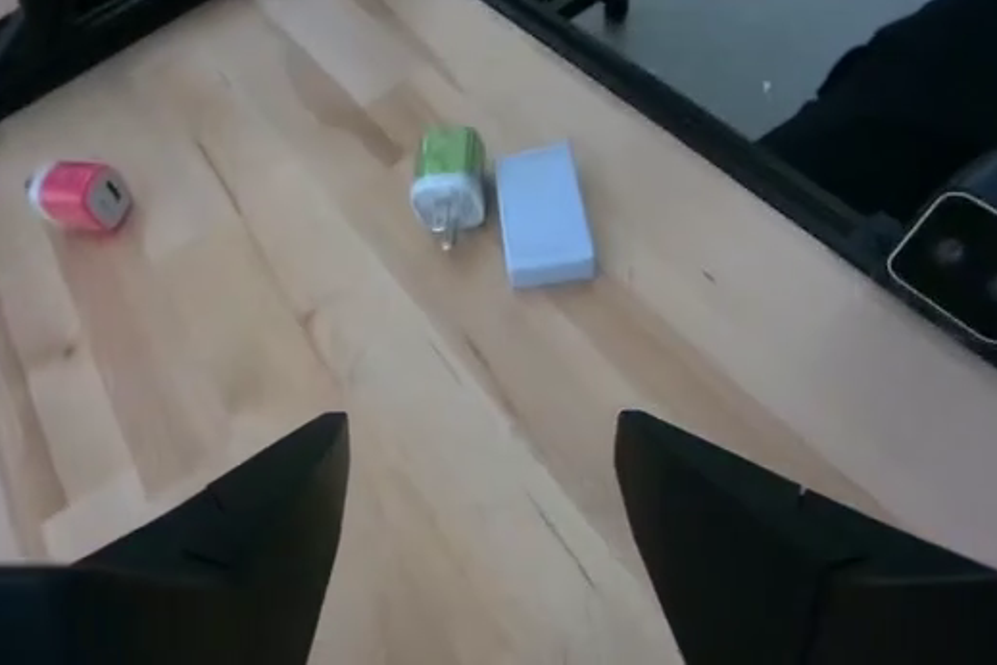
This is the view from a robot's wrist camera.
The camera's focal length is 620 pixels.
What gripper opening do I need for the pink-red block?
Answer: approximately 33 millimeters
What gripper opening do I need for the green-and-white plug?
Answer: approximately 30 millimeters
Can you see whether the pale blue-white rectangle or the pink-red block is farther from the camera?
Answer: the pink-red block
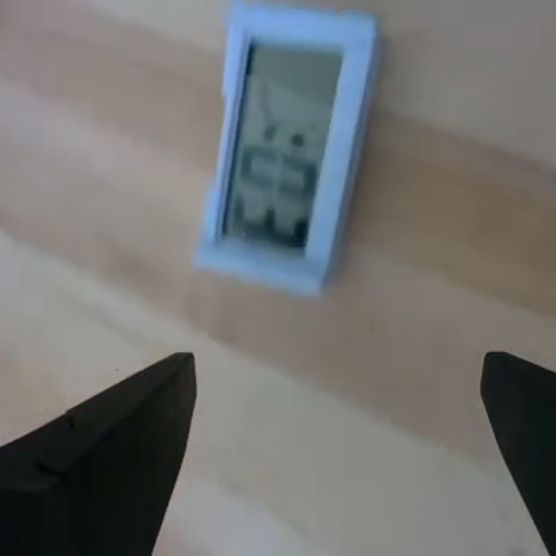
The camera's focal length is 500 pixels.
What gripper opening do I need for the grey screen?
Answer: approximately 20 millimeters
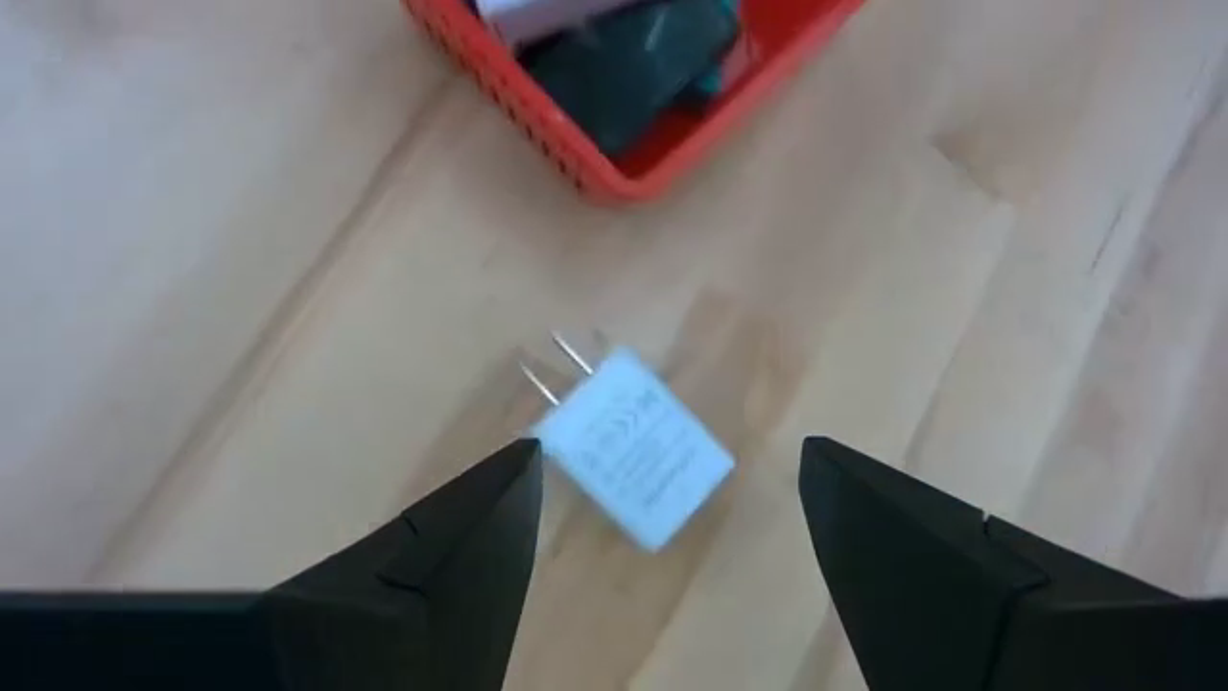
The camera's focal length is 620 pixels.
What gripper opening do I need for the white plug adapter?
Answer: approximately 49 millimeters
